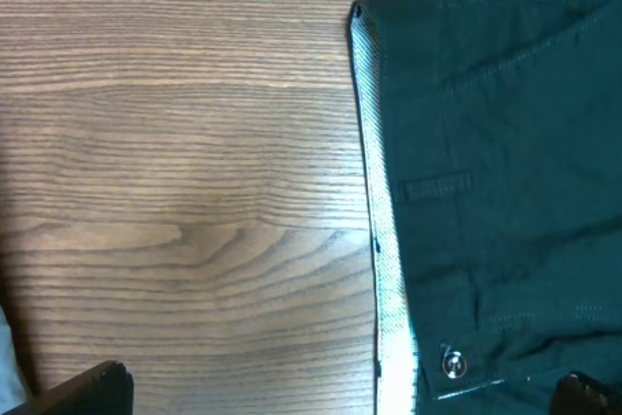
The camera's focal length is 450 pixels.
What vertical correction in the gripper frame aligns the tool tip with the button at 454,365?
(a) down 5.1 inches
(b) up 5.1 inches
(a)

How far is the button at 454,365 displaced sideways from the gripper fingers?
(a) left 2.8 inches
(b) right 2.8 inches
(b)

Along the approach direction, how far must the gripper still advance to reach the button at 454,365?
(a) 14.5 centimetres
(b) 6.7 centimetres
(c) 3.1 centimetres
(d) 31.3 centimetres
(a)

